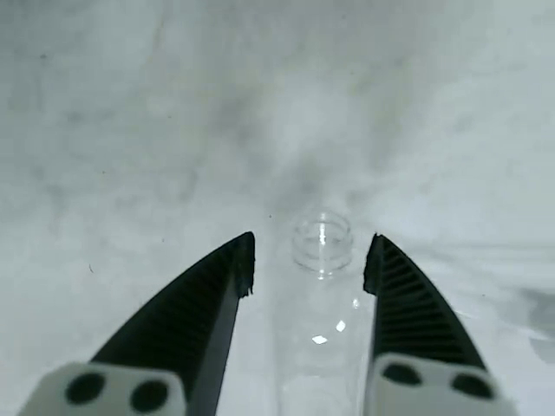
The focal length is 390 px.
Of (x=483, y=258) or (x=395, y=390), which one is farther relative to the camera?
(x=483, y=258)

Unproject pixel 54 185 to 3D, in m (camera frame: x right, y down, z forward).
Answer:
(-0.099, -0.010, 0.167)

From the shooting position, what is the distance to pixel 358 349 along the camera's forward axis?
0.20 metres

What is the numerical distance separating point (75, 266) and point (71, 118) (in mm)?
72

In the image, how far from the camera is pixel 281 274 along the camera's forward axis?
18.1 cm

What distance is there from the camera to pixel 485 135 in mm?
146

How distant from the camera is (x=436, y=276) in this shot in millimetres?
176

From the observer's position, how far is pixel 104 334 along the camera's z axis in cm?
20.4

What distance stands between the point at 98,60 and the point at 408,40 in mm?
111

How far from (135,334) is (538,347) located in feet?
0.62

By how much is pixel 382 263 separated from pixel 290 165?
0.06 meters

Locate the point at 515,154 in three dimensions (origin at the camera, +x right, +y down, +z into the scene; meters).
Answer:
(0.087, -0.020, 0.149)

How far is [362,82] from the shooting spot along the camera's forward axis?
141 mm

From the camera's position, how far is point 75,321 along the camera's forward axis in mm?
201

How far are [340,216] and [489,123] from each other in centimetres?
6.6

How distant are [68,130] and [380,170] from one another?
0.12m

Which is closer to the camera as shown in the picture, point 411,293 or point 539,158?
point 411,293

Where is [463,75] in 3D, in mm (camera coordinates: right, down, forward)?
(62, -47, 138)

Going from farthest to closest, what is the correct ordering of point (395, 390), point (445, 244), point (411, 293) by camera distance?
point (445, 244), point (411, 293), point (395, 390)

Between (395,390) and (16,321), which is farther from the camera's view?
(16,321)

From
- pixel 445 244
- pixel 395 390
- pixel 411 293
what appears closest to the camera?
pixel 395 390

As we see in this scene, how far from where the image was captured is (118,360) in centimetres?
8.3

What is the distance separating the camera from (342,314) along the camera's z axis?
18.9 cm
